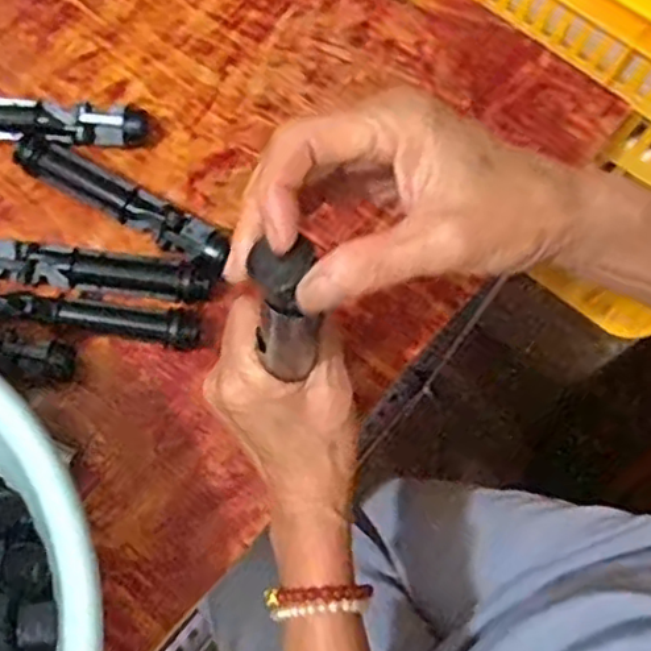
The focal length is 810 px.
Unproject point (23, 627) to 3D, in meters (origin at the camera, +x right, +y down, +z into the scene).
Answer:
(-0.136, 0.137, 0.347)

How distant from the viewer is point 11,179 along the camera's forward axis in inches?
18.95

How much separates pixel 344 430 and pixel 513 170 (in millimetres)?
147

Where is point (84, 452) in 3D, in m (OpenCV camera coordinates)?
(-0.133, 0.070, 0.432)

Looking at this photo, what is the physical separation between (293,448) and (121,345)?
0.134m

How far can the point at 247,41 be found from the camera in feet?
1.744

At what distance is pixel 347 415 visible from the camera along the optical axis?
1.264 feet

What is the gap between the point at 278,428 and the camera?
0.376 meters

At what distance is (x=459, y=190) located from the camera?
29.4 cm

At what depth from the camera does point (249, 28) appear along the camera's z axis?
536mm

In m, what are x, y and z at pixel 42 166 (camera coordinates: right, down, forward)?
(-0.170, -0.095, 0.470)

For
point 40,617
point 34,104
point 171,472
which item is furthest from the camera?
point 34,104

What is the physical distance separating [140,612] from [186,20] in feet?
1.219

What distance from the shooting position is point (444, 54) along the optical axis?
0.539 meters

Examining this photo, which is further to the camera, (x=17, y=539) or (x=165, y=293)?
(x=165, y=293)

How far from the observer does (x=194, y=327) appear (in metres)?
0.444

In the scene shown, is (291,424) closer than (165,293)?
Yes

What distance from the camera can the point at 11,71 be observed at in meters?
0.508

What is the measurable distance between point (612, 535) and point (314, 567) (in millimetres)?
244

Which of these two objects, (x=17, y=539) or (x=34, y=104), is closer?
(x=17, y=539)

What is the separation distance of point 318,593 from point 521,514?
9.42 inches

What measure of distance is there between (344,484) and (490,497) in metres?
0.235

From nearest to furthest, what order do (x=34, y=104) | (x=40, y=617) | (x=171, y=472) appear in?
(x=40, y=617) < (x=171, y=472) < (x=34, y=104)
